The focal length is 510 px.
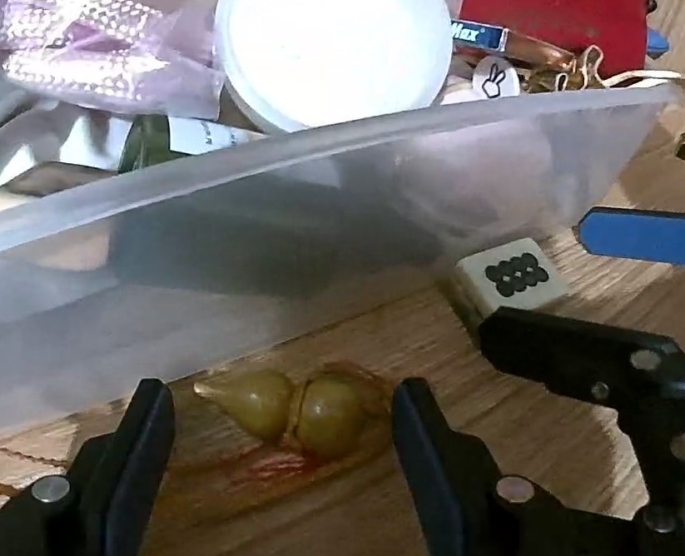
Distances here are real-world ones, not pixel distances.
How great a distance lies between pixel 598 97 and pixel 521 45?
3.1 cm

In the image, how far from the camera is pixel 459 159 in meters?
0.108

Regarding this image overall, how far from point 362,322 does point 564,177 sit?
79 mm

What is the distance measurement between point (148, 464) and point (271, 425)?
0.035 metres

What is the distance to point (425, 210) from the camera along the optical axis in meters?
0.121

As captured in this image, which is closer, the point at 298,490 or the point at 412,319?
the point at 298,490

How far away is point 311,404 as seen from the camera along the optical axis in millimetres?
117

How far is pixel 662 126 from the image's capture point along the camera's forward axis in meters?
0.290

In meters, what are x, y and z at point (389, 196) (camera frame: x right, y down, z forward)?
(0.010, -0.017, 0.105)

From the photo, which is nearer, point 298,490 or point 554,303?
point 298,490

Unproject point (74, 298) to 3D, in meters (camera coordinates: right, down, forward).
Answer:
(-0.045, 0.004, 0.079)

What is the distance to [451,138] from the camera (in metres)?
0.098

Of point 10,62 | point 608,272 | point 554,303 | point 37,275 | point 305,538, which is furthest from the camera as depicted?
point 608,272

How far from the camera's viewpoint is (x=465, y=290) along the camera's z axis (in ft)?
0.507

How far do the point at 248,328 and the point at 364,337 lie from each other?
0.039 metres

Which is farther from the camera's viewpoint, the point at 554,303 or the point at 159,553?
the point at 554,303

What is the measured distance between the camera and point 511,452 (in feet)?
0.444

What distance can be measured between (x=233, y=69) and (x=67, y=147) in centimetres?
4.5

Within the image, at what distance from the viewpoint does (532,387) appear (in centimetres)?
15.0

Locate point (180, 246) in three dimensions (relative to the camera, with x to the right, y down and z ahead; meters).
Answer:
(-0.027, -0.005, 0.083)

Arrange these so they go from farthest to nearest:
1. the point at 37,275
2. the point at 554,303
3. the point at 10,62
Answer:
the point at 554,303
the point at 10,62
the point at 37,275

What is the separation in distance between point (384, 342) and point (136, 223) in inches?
3.68

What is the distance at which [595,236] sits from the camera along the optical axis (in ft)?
0.602
